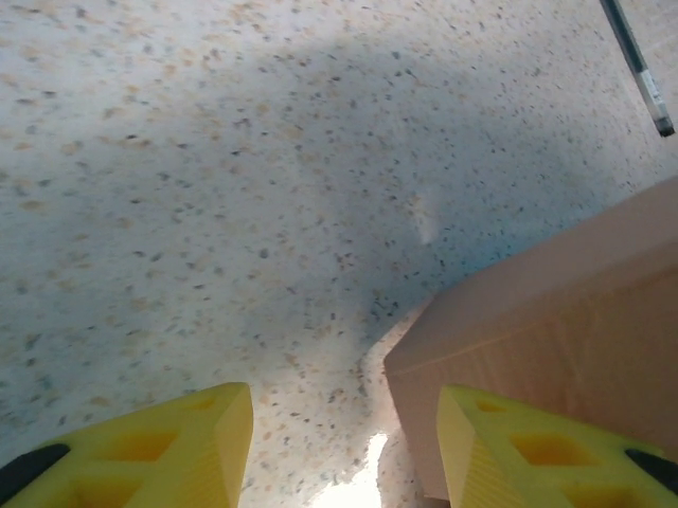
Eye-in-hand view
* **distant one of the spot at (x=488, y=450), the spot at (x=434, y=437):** The spot at (x=434, y=437).
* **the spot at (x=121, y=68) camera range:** 11.9 cm.
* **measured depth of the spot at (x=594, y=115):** 26.4 cm.
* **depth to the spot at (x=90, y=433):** 6.7 cm.
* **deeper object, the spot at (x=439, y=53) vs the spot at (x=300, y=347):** The spot at (x=439, y=53).
